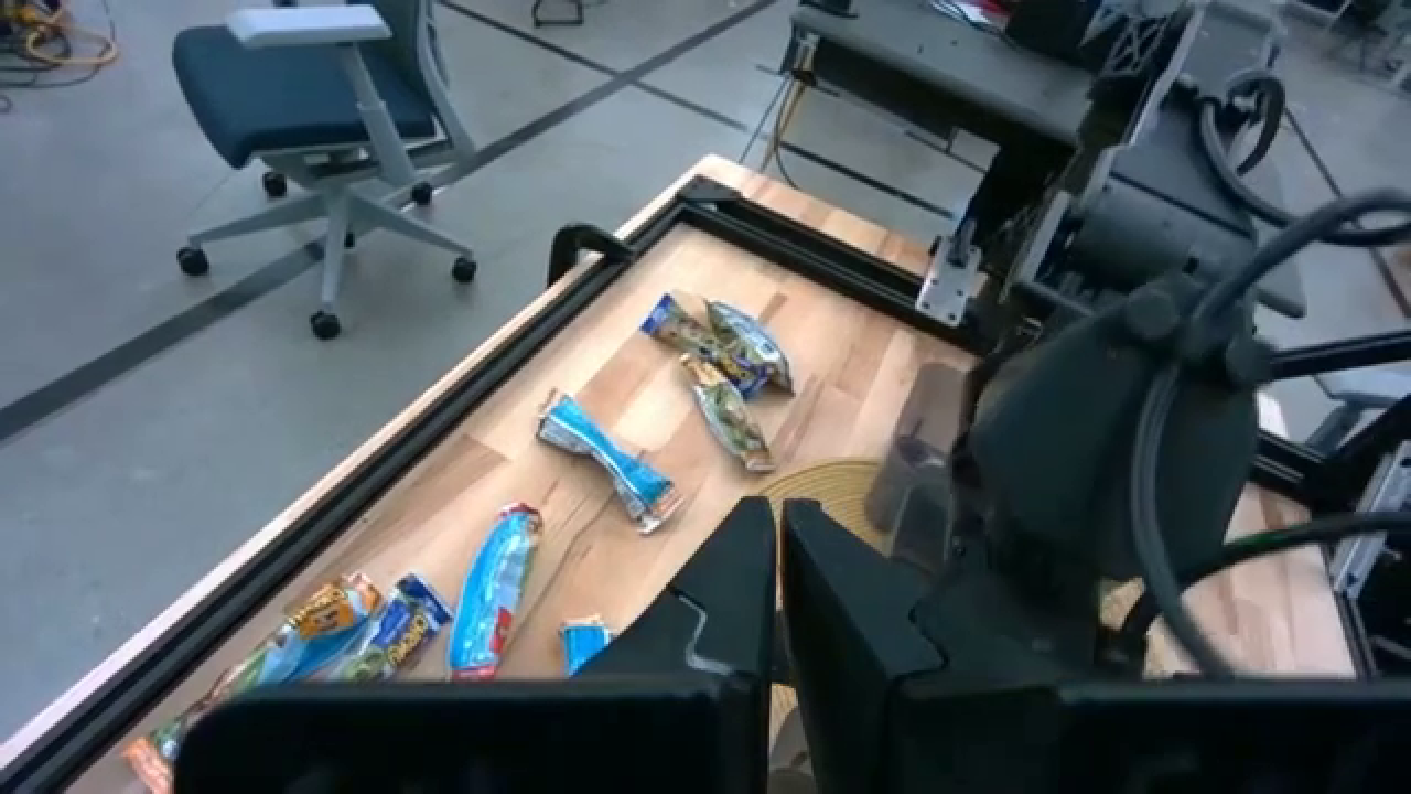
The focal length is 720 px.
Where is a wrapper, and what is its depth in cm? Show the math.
Pixel: (492, 587)
Edge pixels: (463, 584), (518, 601)
Size in pixels = sqrt((518 - 463)^2 + (601 - 584)^2) = 58 px
Physical size: about 3.5 cm
Depth = focal length * physical size / size in pixels = 720 * 3.5 / 58 = 43.4 cm
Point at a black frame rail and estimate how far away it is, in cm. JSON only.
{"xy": [1306, 475], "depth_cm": 72.0}
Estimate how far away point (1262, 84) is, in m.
0.311
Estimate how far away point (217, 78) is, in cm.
142.8
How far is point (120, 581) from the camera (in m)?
1.204
